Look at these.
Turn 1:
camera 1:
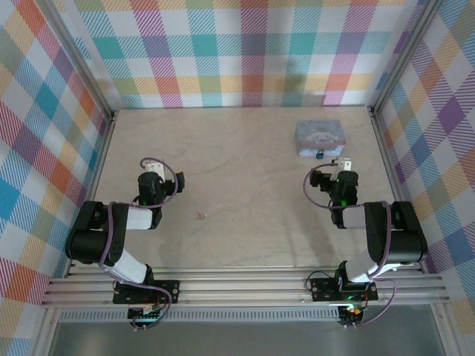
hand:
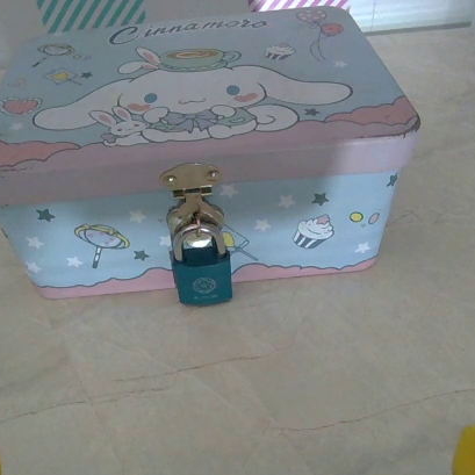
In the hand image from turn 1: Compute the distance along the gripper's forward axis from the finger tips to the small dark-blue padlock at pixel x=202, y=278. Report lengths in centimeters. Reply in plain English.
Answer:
11.1 cm forward.
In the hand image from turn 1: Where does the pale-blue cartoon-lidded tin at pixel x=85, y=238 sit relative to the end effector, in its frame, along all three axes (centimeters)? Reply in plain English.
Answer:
About 5.8 cm to the left, 0.3 cm up and 11.2 cm forward.
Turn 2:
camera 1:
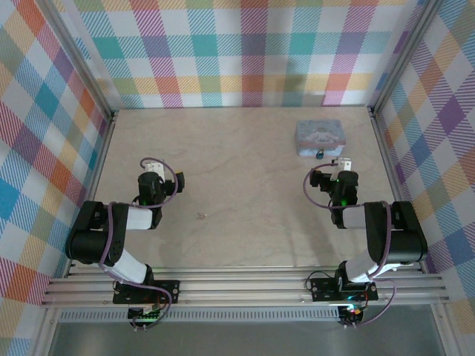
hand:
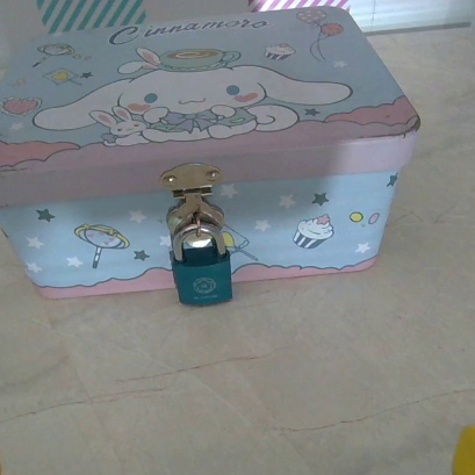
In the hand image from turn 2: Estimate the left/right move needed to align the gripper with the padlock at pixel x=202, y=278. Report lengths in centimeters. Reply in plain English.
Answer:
0.9 cm to the left.
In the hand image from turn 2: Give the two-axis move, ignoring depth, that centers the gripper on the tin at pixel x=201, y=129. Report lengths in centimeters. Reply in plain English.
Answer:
0.8 cm to the left and 4.7 cm up should do it.
